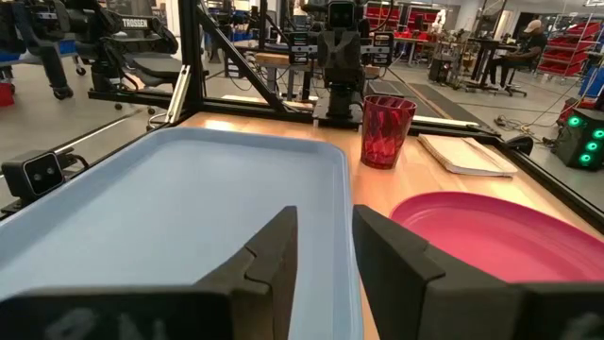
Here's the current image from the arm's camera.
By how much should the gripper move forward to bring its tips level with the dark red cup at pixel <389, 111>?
0.403 m

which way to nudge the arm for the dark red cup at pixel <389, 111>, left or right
right

